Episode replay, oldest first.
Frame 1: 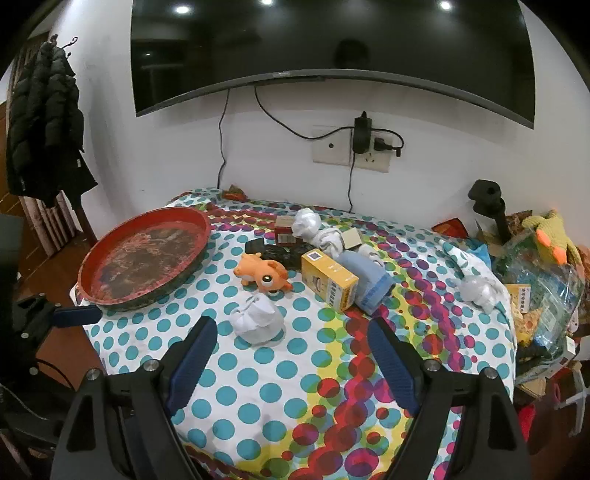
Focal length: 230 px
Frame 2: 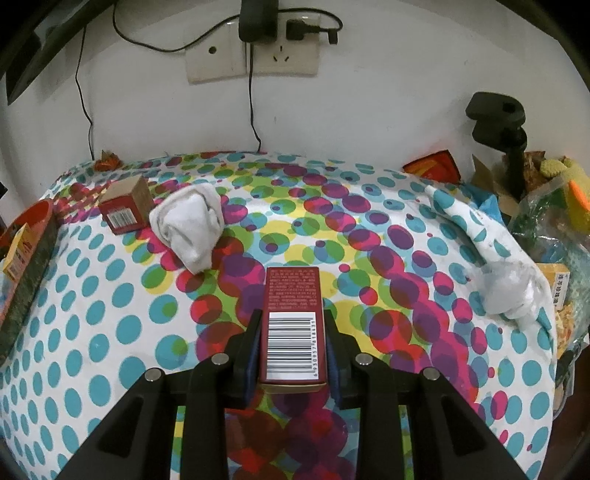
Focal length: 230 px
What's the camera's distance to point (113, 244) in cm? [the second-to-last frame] Approximately 45.0 cm.
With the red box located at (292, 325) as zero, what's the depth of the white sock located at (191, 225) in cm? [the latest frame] Approximately 4.2 cm.
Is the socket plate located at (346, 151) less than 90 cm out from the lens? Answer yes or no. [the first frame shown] Yes.
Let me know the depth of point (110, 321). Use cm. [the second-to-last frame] Approximately 28.1 cm.
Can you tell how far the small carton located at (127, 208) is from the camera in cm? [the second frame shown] Approximately 17.3 cm.
